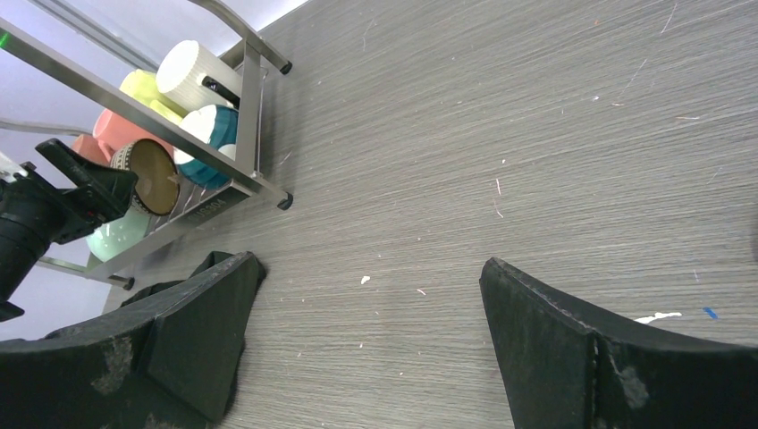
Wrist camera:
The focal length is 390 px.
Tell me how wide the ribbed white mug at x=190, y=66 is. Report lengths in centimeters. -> About 11.4 centimeters across.
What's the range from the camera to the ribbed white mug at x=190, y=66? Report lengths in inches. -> It's 19.5 inches away.
